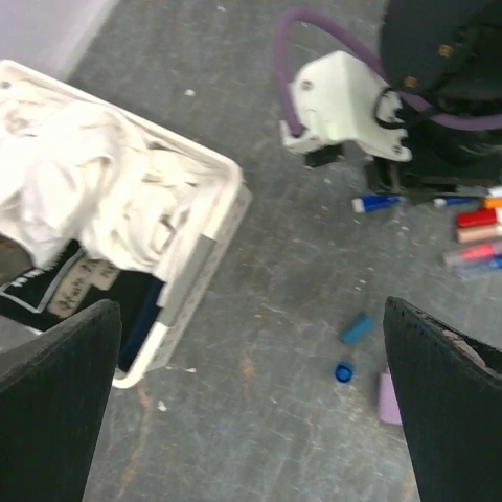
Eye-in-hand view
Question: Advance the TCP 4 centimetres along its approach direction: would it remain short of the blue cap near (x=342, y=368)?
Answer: Yep.

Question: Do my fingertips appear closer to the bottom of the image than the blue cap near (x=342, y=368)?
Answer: Nope.

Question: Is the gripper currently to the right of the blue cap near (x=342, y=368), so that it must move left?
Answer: Nope.

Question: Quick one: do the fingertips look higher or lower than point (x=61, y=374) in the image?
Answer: Higher.

